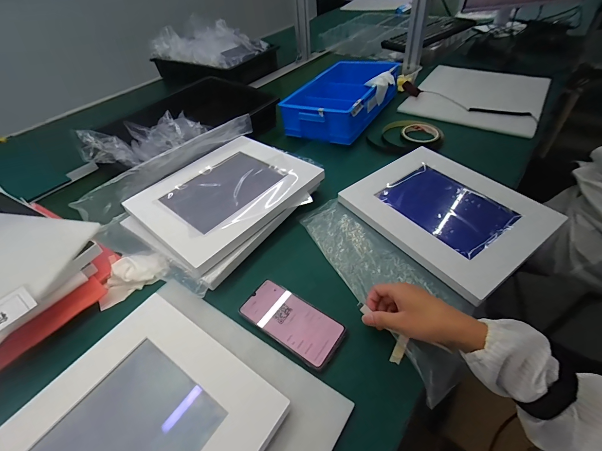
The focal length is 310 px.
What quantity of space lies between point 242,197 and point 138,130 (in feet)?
0.968

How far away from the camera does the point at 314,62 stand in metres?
1.211

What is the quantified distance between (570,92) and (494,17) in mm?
583

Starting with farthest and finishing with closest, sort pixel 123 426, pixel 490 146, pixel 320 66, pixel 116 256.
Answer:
1. pixel 320 66
2. pixel 490 146
3. pixel 116 256
4. pixel 123 426

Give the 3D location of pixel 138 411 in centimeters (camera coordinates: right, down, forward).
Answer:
(-18.5, 21.2, 34.9)

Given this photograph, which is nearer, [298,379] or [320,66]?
[298,379]

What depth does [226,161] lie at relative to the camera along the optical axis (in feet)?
2.131

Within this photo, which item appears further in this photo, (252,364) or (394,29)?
(394,29)

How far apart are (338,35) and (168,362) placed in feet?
4.355

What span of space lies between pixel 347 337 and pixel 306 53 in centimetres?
109.3

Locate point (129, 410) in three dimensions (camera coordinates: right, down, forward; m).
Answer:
(-0.196, 0.212, 0.350)

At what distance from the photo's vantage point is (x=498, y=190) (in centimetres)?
57.8

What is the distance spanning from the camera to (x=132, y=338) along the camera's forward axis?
0.402m

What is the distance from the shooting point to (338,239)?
53.8 cm

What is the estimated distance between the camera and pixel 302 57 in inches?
45.76

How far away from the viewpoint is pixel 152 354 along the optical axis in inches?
15.28

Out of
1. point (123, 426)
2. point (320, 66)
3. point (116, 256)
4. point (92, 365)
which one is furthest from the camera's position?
point (320, 66)

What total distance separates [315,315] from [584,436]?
0.299 metres

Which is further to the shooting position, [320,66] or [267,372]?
[320,66]

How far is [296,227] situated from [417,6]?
2.439ft

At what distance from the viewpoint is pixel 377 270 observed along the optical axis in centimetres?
49.4

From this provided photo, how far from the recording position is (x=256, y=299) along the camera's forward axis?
0.458 meters

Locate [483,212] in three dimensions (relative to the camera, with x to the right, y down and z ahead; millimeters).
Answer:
(319, -22, 532)
